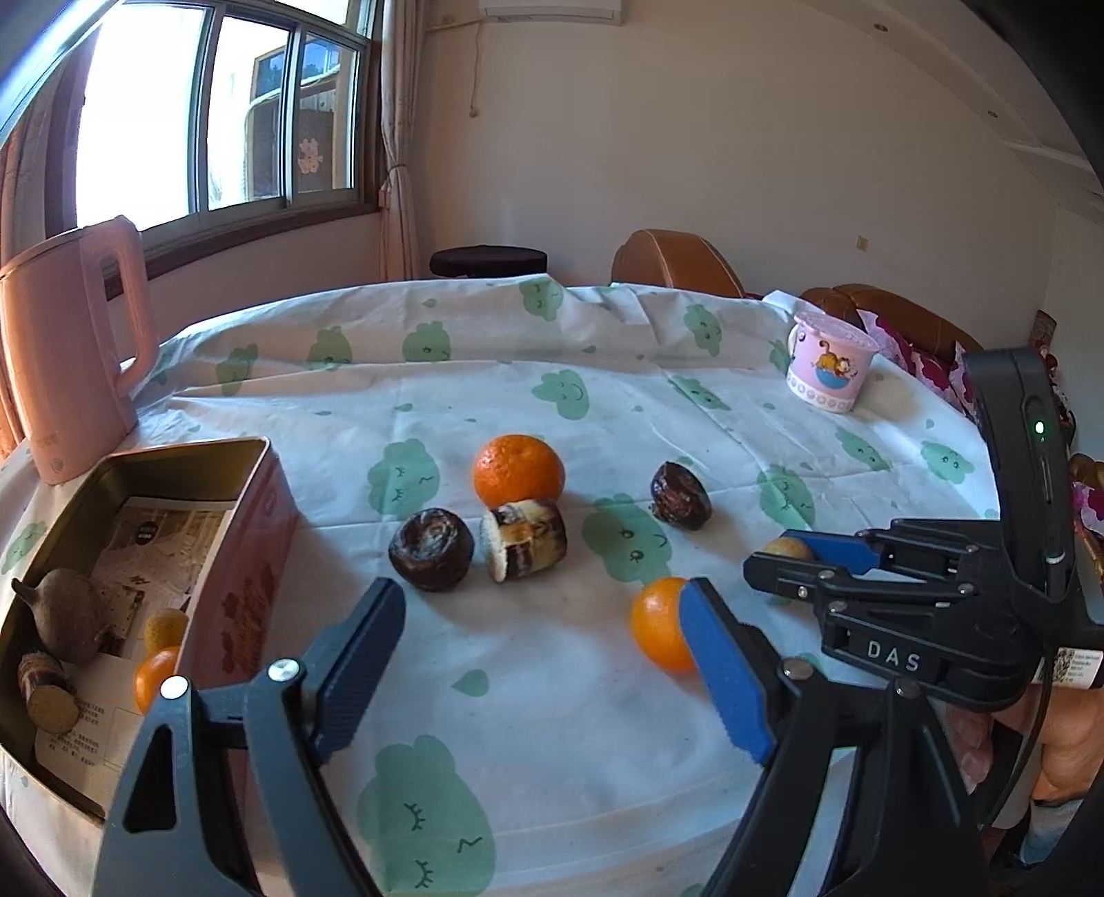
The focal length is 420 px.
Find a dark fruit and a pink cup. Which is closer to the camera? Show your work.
Dark fruit: at (431, 549), depth ≈ 17.0 cm
Pink cup: at (833, 353), depth ≈ 33.2 cm
Compare the depths: 17.0 < 33.2
Answer: dark fruit
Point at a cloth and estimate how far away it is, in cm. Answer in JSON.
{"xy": [519, 733], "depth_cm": 12.8}
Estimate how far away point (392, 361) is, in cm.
35.5
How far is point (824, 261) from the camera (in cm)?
197.2
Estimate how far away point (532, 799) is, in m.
0.11
